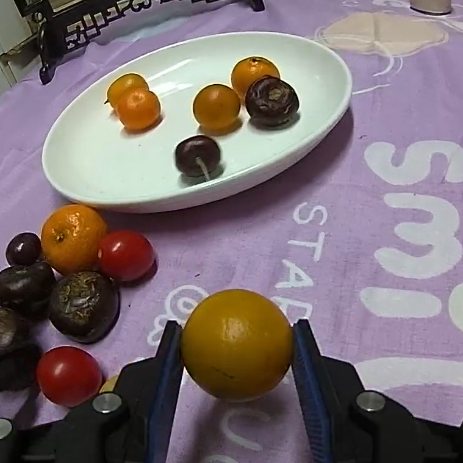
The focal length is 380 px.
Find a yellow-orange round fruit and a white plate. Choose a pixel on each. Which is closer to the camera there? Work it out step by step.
Yellow-orange round fruit: pixel (236, 338), depth ~ 10.5 cm
White plate: pixel (97, 164), depth ~ 29.3 cm
Comparison: 10.5 < 29.3
Closer: yellow-orange round fruit
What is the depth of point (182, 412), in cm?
15.7
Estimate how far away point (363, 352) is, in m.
0.16
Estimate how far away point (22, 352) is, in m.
0.16
